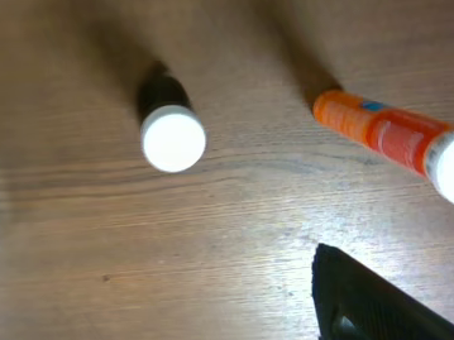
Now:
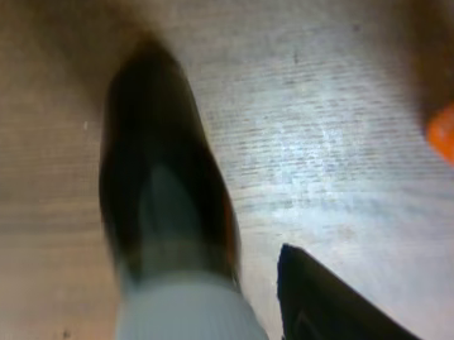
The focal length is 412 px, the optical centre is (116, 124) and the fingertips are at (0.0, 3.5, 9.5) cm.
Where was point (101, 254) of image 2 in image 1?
[135, 202]
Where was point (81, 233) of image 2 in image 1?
[121, 184]
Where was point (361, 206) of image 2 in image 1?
[289, 165]
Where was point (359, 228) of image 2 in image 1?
[292, 181]
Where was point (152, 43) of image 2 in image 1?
[158, 62]
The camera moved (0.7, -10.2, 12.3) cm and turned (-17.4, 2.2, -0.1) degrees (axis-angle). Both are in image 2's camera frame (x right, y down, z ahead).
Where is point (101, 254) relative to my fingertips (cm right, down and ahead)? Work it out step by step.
Same point in image 1: (135, 202)
Lens distortion: small
Without the rotation = (135, 202) rotated by (17.4, -2.2, 0.1) degrees = (119, 76)
Shift in y = 76 - 254 = -178 px
Pixels from centre = 76 - 124 = -48 px
Depth = (focal length * move down - pixels from centre * move ahead) / shift = (412 * (-10.2) - (-48) * 12.3) / (-178) = (-4202.4 - (-590.4)) / (-178) = -3612 / (-178) = 20.3 cm
Right of the camera = (x - centre x) * depth / focal length = (101 - 116) * 20.3 / 412 = -0.7 cm
Down from the camera = (y - centre y) * depth / focal length = (254 - 124) * 20.3 / 412 = 6.4 cm
From the fingertips = (right, down, depth) - fingertips = (-0.7, 6.4, 20.3) - (0.0, 3.5, 9.5) = (-0.7, 2.9, 10.8) cm
Between the fingers? no
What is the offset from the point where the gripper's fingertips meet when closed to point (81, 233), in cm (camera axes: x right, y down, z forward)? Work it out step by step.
Same point in image 1: (121, 184)
Lens distortion: small
Without the rotation = (121, 184) rotated by (17.4, -2.2, 0.1) degrees = (105, 58)
Shift in y = 58 - 233 = -175 px
Pixels from centre = 58 - 124 = -66 px
Depth = (focal length * move down - pixels from centre * move ahead) / shift = (412 * (-10.2) - (-66) * 12.3) / (-175) = (-4202.4 - (-811.8)) / (-175) = -3390.6 / (-175) = 19.4 cm
Right of the camera = (x - centre x) * depth / focal length = (81 - 116) * 19.4 / 412 = -1.6 cm
Down from the camera = (y - centre y) * depth / focal length = (233 - 124) * 19.4 / 412 = 5.1 cm
From the fingertips = (right, down, depth) - fingertips = (-1.6, 5.1, 19.4) - (0.0, 3.5, 9.5) = (-1.6, 1.6, 9.9) cm
Between the fingers? no
